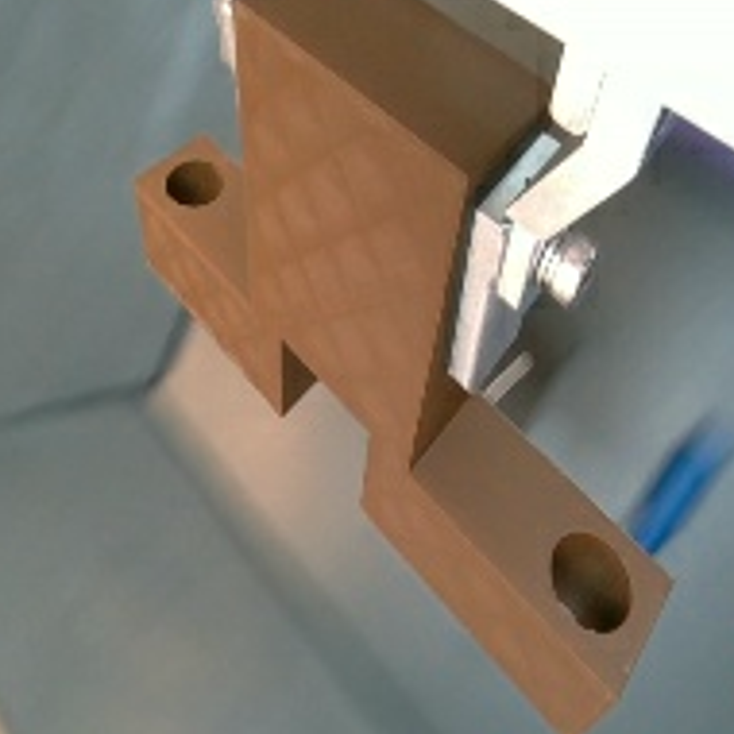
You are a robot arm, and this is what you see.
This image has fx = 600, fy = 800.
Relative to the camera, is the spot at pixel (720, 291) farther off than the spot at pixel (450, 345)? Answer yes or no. Yes
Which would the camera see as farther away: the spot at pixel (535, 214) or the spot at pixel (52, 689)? spot at pixel (52, 689)
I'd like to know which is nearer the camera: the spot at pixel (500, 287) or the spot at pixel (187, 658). spot at pixel (500, 287)
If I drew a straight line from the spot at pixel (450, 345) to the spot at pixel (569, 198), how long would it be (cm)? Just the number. 3.7
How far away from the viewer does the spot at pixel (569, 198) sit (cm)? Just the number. 10.0
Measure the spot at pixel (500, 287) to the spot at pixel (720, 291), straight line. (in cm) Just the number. 31.9
